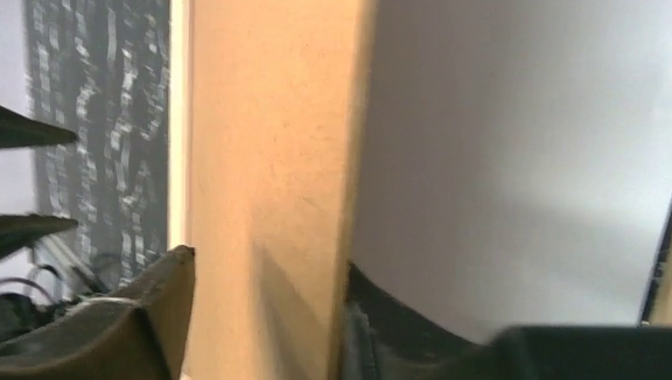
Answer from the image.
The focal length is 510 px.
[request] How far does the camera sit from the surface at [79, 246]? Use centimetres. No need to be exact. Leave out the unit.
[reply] 64
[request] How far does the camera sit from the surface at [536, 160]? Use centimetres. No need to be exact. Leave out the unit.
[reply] 20
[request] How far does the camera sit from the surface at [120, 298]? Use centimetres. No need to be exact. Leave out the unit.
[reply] 9
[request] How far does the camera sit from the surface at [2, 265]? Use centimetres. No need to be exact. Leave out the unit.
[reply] 79
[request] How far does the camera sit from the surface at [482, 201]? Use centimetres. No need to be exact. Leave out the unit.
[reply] 22
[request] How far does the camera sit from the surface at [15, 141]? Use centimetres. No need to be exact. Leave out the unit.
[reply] 38
